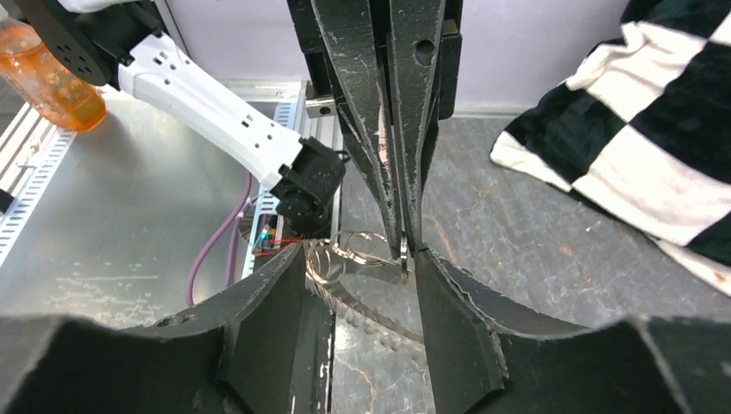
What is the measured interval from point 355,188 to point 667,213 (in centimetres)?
43.8

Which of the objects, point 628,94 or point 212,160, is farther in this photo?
point 212,160

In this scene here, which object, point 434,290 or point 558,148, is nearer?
point 434,290

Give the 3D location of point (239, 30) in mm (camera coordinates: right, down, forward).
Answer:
(-214, -306, 638)

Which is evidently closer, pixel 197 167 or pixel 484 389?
pixel 484 389

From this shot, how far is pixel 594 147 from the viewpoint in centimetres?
54.1

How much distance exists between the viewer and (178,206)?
56.7 cm

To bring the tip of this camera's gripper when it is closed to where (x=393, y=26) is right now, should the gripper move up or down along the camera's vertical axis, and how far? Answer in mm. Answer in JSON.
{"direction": "up", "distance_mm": 82}

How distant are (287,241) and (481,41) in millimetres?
473

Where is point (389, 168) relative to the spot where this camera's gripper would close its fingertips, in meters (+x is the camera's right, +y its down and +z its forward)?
(0.012, -0.032, -0.003)

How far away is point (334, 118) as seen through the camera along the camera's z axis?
26.25 inches

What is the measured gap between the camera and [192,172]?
60.2 centimetres

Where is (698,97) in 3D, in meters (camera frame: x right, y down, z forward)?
(0.397, -0.131, 0.438)

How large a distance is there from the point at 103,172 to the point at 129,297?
0.235 m

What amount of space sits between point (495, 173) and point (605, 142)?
0.159 metres

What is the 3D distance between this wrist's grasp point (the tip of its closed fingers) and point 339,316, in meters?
0.361

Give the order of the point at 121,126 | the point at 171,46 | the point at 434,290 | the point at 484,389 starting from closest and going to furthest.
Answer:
the point at 484,389 < the point at 434,290 < the point at 171,46 < the point at 121,126

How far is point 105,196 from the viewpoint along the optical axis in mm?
574

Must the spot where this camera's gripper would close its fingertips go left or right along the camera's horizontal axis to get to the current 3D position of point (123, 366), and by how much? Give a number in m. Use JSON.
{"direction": "left", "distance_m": 0.025}

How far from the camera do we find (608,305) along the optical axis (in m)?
0.499

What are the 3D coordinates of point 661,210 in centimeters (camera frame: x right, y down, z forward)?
(40.8, 0.4, 50.6)

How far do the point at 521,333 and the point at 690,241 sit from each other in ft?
2.010

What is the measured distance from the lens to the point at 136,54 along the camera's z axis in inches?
14.28

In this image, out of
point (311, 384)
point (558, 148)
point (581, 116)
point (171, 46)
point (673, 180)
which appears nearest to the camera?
point (171, 46)

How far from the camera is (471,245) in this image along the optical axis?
0.543 meters

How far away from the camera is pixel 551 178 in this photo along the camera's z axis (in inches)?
23.50

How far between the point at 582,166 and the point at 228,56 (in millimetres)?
630
